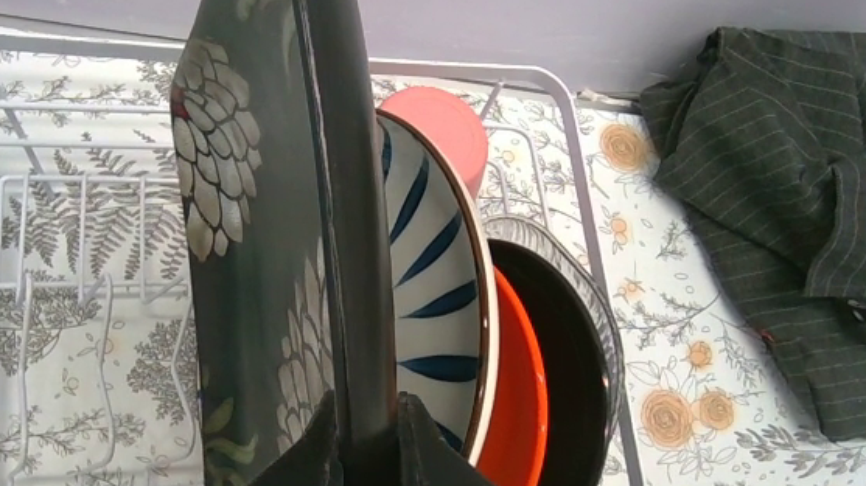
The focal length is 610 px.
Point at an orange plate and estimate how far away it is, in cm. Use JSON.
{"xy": [520, 401], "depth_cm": 22.7}
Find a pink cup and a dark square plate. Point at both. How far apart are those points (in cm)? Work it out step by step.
Pink cup: pixel (437, 124), depth ≈ 26.6 cm
Dark square plate: pixel (258, 213), depth ≈ 19.1 cm
Gap in the image plane ≈ 8.2 cm
Depth gap = 26.6 − 19.1 = 7.5 cm
Distance = √(gap in the image plane² + depth gap²) = √(8.2² + 7.5²) = 11.1 cm
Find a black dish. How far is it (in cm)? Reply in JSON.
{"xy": [569, 354], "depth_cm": 23.5}
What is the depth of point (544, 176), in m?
0.434
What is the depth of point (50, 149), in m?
0.358
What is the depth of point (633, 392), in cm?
40.6
